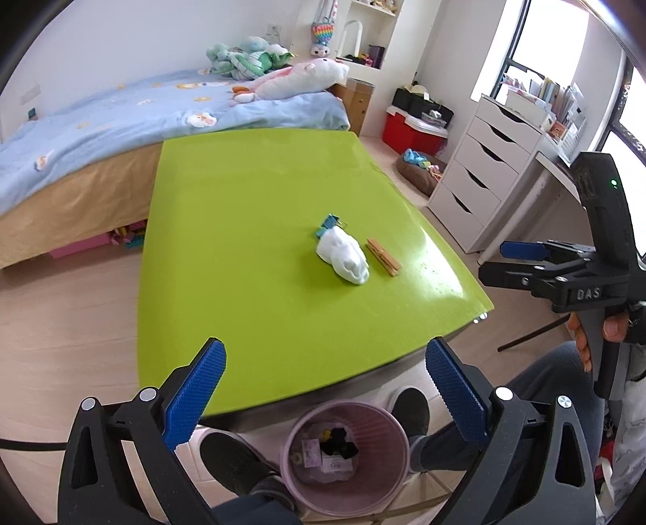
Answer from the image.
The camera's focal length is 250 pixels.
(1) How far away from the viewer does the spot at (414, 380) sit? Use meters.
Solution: Approximately 0.623 m.
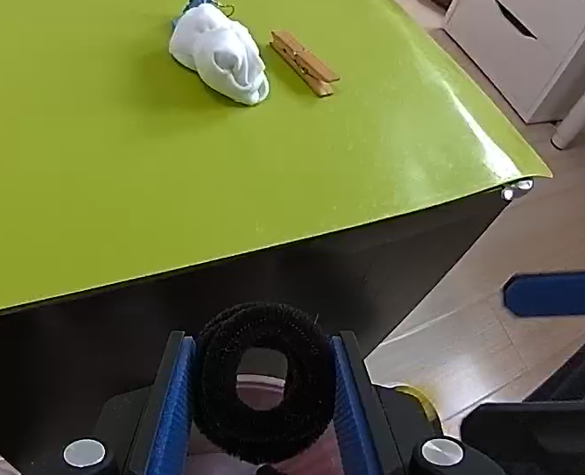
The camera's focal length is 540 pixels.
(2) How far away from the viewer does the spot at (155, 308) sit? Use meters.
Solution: Approximately 0.262 m.
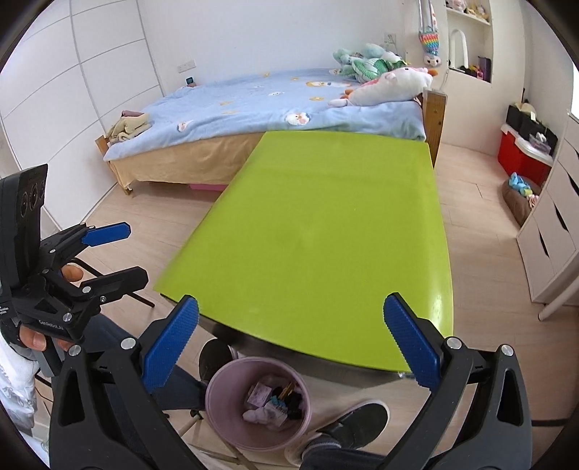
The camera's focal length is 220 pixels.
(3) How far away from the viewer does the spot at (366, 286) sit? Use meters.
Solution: Approximately 0.278 m.
